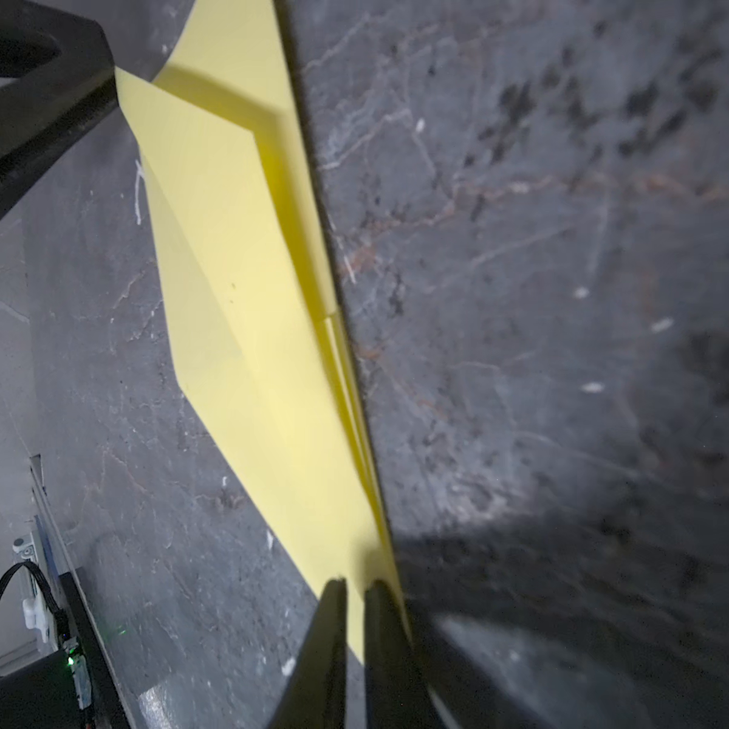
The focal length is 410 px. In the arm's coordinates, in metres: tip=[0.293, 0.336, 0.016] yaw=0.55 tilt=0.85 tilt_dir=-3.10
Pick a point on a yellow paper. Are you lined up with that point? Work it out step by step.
Yellow paper: pixel (263, 366)
Spot straight below the gripper: (363, 592)
Gap right in the image ≈ -0.036 m
Gap up in the image ≈ 0.048 m
Image right, in the arm's axes = (cos(yaw), sin(yaw)) = (cos(0.55), sin(0.55)) = (0.853, 0.523)
Image up, in the arm's axes = (-sin(yaw), cos(yaw)) = (-0.523, 0.853)
Move = gap right × image right + gap up × image up = -0.036 × (0.853, 0.523) + 0.048 × (-0.523, 0.853) = (-0.056, 0.022) m
New position = tip + move = (0.293, 0.336) + (-0.056, 0.022) = (0.237, 0.358) m
Length of the move = √((-0.056)² + 0.022²) = 0.060 m
Lined up (within 0.02 m)? 0.060 ≥ 0.02, so no
